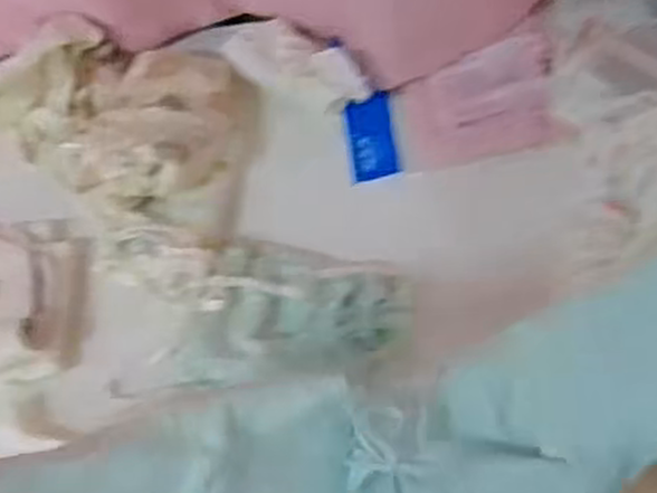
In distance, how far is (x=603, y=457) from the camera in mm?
391

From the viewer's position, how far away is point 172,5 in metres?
0.782

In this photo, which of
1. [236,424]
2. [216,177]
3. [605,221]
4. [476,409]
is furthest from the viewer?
[216,177]

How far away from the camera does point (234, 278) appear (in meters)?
0.660

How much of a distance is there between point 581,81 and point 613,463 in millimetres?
394

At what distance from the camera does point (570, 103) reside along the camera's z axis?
702 mm

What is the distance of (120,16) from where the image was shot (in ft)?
2.603

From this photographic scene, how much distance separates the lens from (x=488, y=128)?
723 millimetres

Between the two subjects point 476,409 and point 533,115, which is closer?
point 476,409

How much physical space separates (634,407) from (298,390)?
6.04 inches

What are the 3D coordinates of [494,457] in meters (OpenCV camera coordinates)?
(0.080, 0.101, 0.411)

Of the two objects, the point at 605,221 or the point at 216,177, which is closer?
the point at 605,221

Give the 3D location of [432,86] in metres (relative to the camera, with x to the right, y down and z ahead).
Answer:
(0.088, -0.134, 0.740)

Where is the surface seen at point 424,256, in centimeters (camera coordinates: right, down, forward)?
(8.2, 0.9, 74.2)

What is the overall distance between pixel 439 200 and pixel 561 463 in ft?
1.206

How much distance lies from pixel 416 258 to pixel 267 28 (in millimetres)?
239

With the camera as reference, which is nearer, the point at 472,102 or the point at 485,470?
the point at 485,470

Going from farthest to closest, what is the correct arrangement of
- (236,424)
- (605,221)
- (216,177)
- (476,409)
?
1. (216,177)
2. (605,221)
3. (476,409)
4. (236,424)

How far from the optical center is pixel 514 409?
40.8cm

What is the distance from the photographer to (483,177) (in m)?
0.728

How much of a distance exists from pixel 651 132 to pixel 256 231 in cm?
31.5

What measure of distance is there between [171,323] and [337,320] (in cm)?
12.7

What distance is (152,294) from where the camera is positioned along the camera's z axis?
675mm
